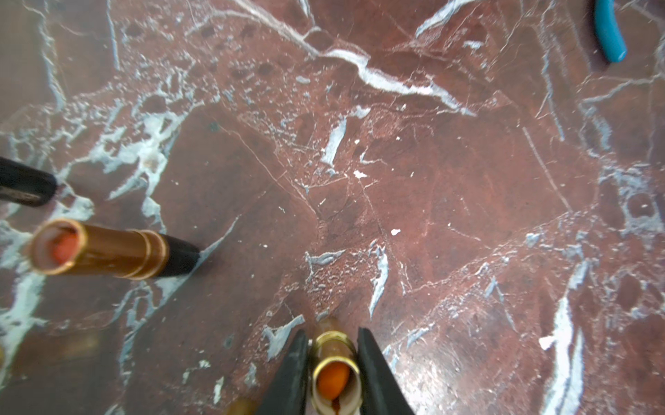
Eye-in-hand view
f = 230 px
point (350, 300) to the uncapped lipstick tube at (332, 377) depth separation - 2 in.
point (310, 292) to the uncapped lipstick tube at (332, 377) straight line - 2 in.
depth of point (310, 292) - 5 in.
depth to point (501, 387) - 5 in.
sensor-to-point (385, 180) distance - 6 in.
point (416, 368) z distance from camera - 5 in.
